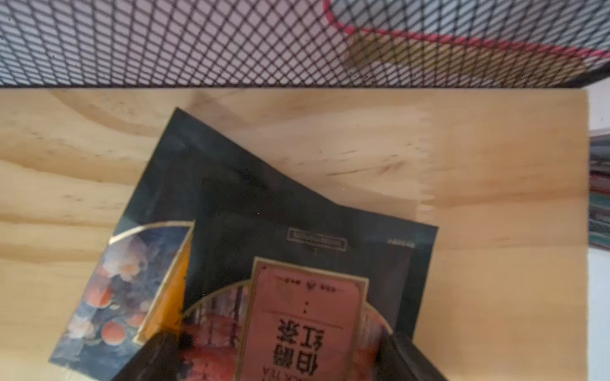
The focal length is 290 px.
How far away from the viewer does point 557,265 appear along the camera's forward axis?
11.3 centimetres

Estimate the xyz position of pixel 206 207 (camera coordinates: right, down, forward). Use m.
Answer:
(-0.034, 0.005, 0.096)

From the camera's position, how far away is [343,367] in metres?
0.094

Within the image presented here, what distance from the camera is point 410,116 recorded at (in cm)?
10.7

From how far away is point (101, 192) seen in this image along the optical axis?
98mm

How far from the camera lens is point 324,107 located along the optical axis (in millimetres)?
105

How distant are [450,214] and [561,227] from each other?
4.3 cm

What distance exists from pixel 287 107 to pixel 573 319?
0.129 m

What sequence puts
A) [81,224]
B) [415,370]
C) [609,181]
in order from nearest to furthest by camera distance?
1. [415,370]
2. [81,224]
3. [609,181]

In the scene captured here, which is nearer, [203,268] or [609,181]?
[203,268]

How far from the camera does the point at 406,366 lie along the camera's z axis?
77 millimetres

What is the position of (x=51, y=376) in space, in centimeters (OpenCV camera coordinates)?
(-8.9, 6.1, 9.5)

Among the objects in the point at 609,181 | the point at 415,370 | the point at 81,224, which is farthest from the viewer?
the point at 609,181

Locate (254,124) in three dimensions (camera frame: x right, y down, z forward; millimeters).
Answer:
(-19, -22, 103)

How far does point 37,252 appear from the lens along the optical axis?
0.095 meters

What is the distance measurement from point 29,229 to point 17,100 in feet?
0.142

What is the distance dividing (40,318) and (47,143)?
5.8 centimetres

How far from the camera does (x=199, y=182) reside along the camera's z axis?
0.319ft

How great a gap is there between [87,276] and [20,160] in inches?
1.79

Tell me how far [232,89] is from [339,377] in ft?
0.324

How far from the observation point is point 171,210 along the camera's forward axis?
96 mm

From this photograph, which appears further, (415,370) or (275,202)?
(275,202)
